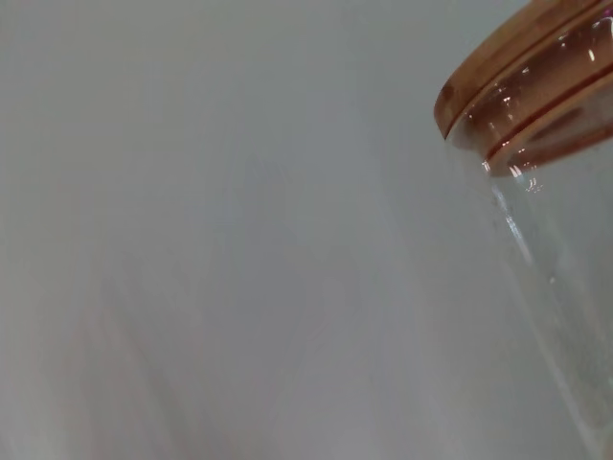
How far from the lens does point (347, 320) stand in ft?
1.57

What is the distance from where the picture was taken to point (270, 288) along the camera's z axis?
52.0 cm

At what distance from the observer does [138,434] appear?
2.053 ft

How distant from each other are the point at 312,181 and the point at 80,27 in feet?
1.17

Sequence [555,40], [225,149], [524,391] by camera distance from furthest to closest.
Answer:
[225,149], [524,391], [555,40]

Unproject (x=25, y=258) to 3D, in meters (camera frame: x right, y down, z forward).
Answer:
(-0.349, 0.032, 0.712)

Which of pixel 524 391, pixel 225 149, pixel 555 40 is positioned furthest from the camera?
pixel 225 149

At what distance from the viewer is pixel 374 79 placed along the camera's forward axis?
0.46 meters

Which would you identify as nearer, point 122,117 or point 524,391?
point 524,391

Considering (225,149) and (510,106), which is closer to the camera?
(510,106)

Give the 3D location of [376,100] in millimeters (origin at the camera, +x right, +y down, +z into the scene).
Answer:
(50, -104, 457)

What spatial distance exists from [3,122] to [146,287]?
1.052ft

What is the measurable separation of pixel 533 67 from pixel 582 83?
0.02 metres

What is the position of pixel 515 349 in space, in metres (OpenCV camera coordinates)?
(0.146, 0.085, 0.420)

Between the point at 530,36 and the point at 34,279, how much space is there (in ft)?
2.18

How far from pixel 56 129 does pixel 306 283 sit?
385 millimetres

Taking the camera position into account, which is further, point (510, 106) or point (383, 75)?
point (383, 75)

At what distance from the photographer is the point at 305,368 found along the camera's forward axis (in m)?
0.51

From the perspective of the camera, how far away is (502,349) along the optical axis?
0.42 m

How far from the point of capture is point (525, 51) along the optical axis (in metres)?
0.20

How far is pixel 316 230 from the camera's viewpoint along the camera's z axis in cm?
49.0

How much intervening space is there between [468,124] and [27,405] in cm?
70.0

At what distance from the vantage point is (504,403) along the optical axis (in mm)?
428
